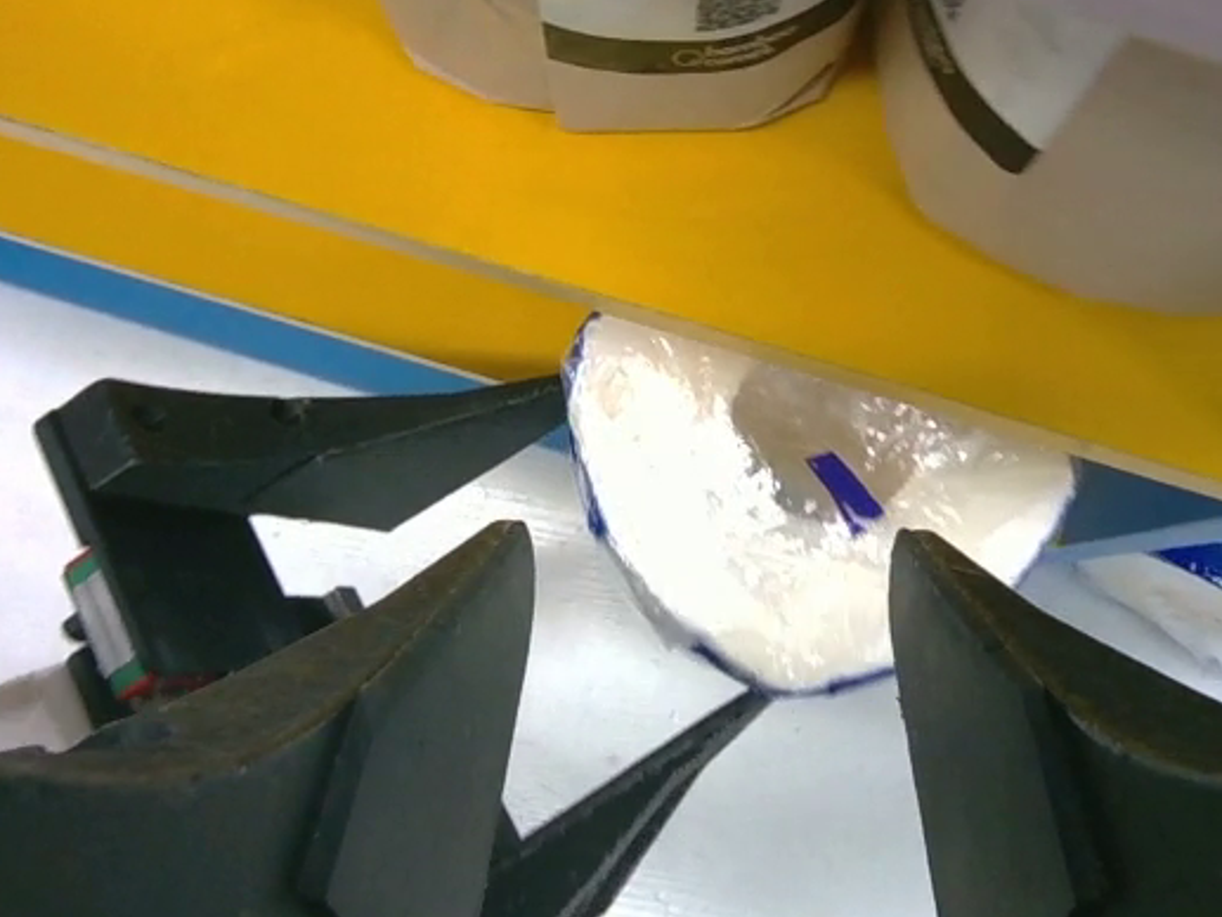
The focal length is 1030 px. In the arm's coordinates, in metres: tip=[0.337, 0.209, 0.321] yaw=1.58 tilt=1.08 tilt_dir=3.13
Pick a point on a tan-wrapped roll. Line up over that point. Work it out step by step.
Tan-wrapped roll: at (1157, 178)
Spot straight below the gripper: (696, 564)
Offset right in the image ~ 0.069 m
Offset up in the image ~ 0.054 m
Image right, in the arm's axes = (cos(yaw), sin(yaw)) = (cos(1.58), sin(1.58)) = (-0.009, 1.000)
Image up, in the arm's axes = (-sin(yaw), cos(yaw)) = (-1.000, -0.009)
Move = offset right * image right + offset up * image up = 0.069 * (-0.009, 1.000) + 0.054 * (-1.000, -0.009) = (-0.055, 0.069) m
Target = tip + move = (0.337, 0.209) + (-0.055, 0.069) = (0.282, 0.278) m
Distance to move = sqrt((-0.055)**2 + 0.069**2) = 0.088 m
Already lined up (within 0.02 m)? 0.088 >= 0.02, so no
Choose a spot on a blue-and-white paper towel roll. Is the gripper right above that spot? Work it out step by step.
Blue-and-white paper towel roll: at (759, 469)
Spot straight below the gripper: (696, 564)
Offset right in the image ~ 0.013 m
Offset up in the image ~ 0.019 m
Image right, in the arm's axes = (cos(yaw), sin(yaw)) = (cos(1.58), sin(1.58)) = (-0.009, 1.000)
Image up, in the arm's axes = (-sin(yaw), cos(yaw)) = (-1.000, -0.009)
Move = offset right * image right + offset up * image up = 0.013 * (-0.009, 1.000) + 0.019 * (-1.000, -0.009) = (-0.019, 0.013) m
Target = tip + move = (0.337, 0.209) + (-0.019, 0.013) = (0.318, 0.222) m
Distance to move = sqrt((-0.019)**2 + 0.013**2) = 0.023 m
Lined up (within 0.02 m)? 0.023 >= 0.02, so no
